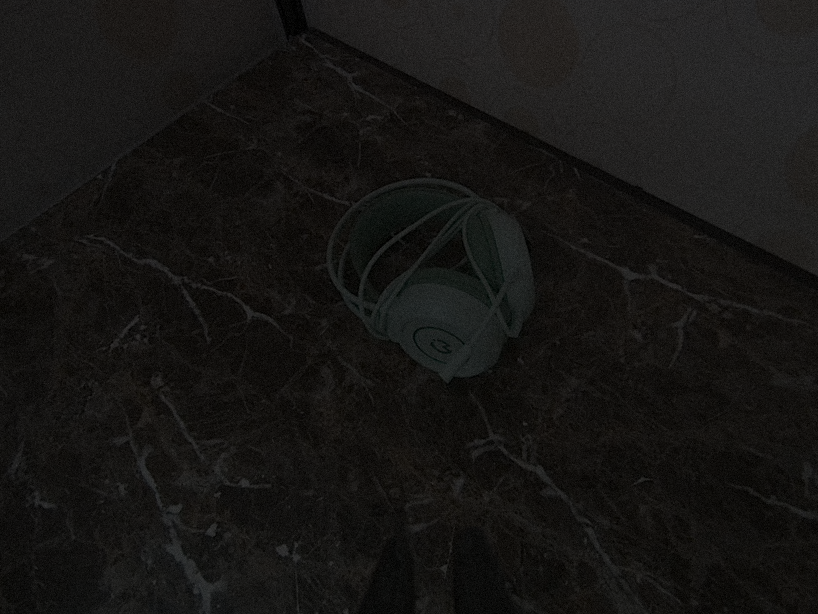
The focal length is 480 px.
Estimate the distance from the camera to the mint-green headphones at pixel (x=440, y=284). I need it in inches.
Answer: It's roughly 15.0 in from the lens.
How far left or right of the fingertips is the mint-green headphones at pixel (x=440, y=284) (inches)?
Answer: 0.3 in right to line up with the mint-green headphones at pixel (x=440, y=284).
